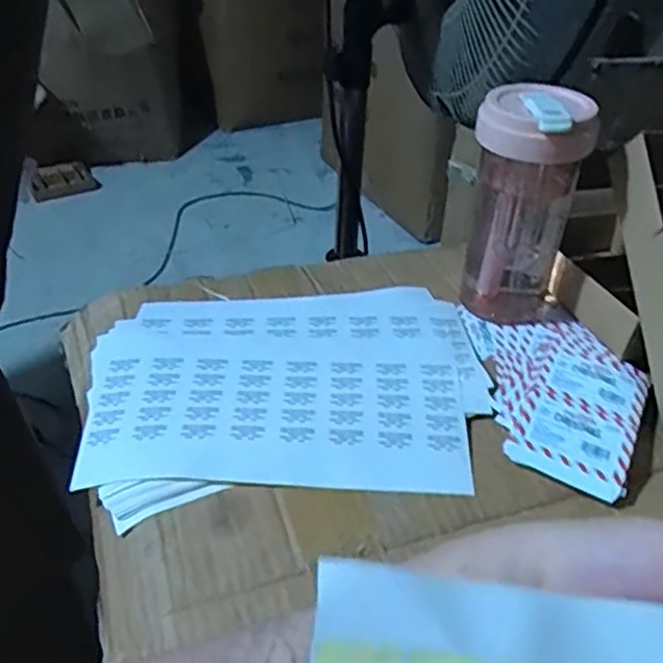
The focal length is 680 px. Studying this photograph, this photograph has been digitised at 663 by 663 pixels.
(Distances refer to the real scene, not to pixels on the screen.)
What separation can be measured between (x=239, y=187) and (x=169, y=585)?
2180 mm

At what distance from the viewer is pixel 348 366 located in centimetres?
50.8

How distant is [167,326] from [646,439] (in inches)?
14.24

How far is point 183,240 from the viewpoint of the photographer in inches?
85.70

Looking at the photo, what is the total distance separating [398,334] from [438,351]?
0.117 ft

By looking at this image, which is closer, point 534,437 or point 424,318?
point 534,437

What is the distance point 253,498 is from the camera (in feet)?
1.398

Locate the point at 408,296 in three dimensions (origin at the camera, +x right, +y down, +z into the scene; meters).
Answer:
(0.065, -0.030, 0.582)

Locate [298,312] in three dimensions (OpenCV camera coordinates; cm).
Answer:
(-2.7, -1.6, 55.8)

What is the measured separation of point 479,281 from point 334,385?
0.186 meters

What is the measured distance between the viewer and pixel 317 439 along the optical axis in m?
0.455

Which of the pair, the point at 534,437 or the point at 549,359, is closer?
the point at 534,437

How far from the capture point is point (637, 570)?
0.903ft

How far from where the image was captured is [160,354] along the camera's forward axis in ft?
1.678

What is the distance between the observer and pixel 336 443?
0.453m

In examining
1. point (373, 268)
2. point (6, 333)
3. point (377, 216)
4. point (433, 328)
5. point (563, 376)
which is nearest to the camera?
point (563, 376)

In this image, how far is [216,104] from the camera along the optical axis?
8.995ft

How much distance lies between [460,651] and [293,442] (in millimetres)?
227

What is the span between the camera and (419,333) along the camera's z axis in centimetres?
54.0

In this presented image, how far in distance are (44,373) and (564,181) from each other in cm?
126.4

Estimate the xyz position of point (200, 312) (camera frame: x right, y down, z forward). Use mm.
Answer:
(-107, -16, 556)

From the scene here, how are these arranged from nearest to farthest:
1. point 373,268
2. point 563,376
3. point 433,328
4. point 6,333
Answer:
point 563,376, point 433,328, point 373,268, point 6,333
